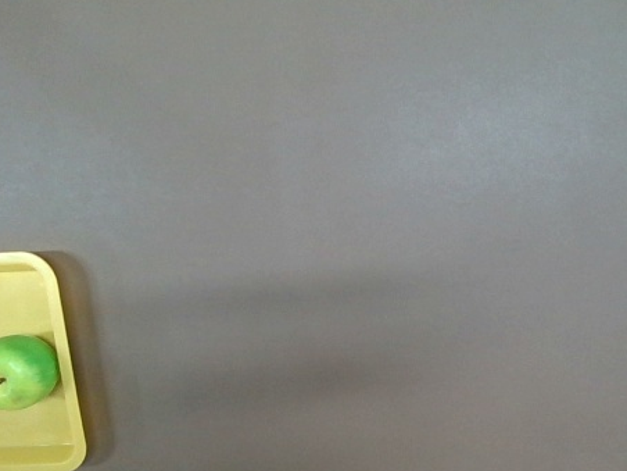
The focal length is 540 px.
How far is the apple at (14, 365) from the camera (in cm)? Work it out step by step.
Physical span ≈ 8.0 cm
Edges: (14, 335), (14, 409)
Span in the image = 409 − 335 = 74 px
Distance from the camera = focal length × physical span ÷ span in the image = 540 × 8.0 ÷ 74 = 58.4 cm
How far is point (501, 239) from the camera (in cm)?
58.6
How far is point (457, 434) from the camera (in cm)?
63.6
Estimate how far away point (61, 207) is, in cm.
59.8
